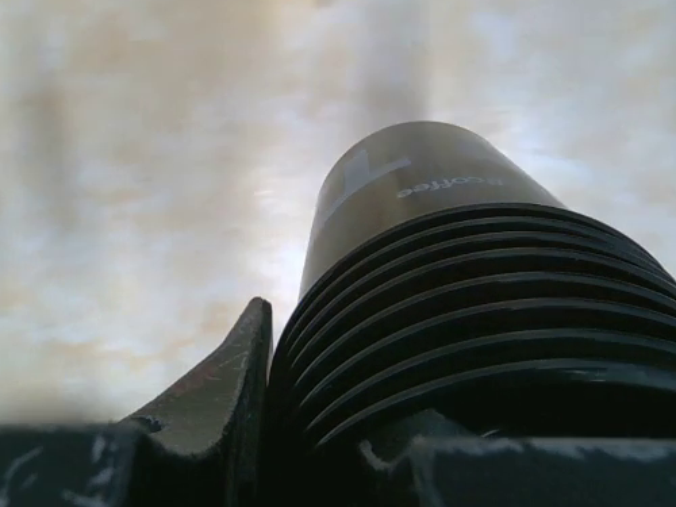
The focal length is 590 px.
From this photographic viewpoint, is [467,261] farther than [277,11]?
No

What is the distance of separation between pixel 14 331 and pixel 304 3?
225 mm

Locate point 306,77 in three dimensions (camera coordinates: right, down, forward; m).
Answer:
(-0.014, -0.079, 0.259)

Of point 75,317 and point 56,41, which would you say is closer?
point 56,41

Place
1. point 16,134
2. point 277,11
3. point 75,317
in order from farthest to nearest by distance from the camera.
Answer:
point 75,317
point 16,134
point 277,11

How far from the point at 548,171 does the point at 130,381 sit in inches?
9.30

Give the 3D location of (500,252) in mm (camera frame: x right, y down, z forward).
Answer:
(25, 0, 92)

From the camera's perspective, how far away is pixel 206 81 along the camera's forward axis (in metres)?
0.261

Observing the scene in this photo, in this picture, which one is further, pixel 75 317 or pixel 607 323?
pixel 75 317

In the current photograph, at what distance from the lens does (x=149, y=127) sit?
26.8cm

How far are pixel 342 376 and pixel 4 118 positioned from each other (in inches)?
10.19

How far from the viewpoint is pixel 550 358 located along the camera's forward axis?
7.1 centimetres

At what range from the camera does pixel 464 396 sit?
2.80 inches

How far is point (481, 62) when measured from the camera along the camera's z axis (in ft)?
0.834

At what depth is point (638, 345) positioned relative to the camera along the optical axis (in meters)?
0.073

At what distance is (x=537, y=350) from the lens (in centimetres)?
7.4

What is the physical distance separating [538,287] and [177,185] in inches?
8.72

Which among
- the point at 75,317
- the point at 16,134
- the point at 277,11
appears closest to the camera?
the point at 277,11

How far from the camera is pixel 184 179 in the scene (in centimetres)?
27.5

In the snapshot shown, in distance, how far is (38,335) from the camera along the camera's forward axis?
0.304m

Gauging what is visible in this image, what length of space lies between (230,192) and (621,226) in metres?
0.183

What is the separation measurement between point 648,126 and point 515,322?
22.3cm

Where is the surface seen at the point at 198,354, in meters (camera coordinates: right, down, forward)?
(-0.073, 0.053, 0.304)
